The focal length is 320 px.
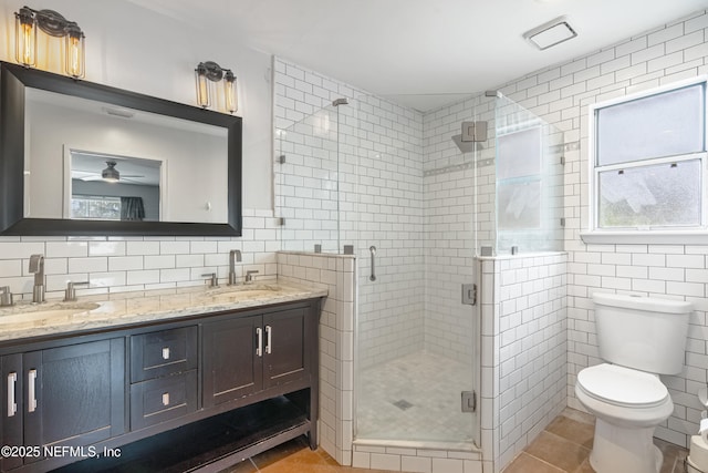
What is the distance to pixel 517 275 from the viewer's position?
1.99 metres

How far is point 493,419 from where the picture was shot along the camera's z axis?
70.5 inches

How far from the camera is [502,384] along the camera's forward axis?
73.2 inches

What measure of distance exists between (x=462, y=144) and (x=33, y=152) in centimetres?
258

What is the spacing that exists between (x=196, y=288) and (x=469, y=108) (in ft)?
7.37

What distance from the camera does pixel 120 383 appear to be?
1.39 meters

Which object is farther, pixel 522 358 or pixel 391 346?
pixel 391 346

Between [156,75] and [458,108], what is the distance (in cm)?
209

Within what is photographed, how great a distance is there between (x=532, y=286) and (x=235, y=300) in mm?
1849

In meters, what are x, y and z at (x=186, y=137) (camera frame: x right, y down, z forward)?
(-1.11, -0.65, 2.15)

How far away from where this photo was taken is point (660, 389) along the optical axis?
171 centimetres

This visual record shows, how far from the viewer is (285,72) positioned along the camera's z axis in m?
2.59

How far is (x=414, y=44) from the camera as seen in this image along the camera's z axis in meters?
2.37

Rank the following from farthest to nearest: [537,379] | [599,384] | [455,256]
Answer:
1. [455,256]
2. [537,379]
3. [599,384]

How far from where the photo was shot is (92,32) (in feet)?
6.02

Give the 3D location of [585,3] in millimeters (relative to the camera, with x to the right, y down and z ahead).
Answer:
(1364, -1368, 1905)

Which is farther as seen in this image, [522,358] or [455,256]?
[455,256]

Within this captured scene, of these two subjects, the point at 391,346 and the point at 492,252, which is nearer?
the point at 492,252

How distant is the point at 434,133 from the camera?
2.86m

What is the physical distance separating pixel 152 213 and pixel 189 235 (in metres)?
0.25

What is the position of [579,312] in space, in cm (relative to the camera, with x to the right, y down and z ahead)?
(171, 58, 246)

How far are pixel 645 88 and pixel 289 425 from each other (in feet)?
10.4

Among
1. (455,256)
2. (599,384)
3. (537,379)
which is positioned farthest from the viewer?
(455,256)
